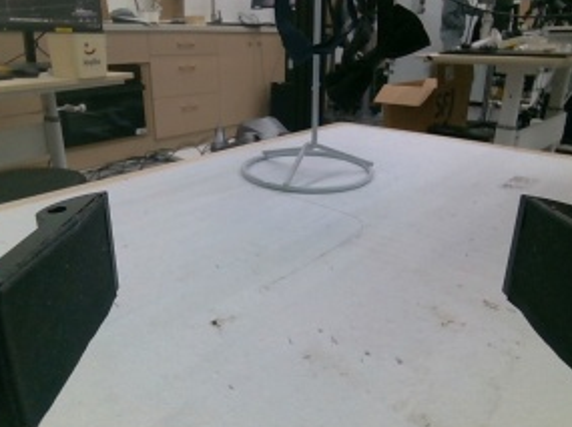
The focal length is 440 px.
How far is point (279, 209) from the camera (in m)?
0.36
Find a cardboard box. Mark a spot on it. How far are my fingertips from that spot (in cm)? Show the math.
Where the fingertips would meet: at (304, 221), depth ≈ 11.4 cm
Cardboard box: at (77, 49), depth ≈ 145.3 cm
Ahead = object depth - fingertip depth = 145.3 - 11.4 = 133.9 cm
Right of the fingertips ≈ -64.6 cm
Down from the fingertips ≈ -48.8 cm
Distance = √(ahead² + right² + down²) = √(133.9² + (-64.6)² + (-48.8)²) = 156.5 cm
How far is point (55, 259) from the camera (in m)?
0.07
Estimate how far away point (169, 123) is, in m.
3.00
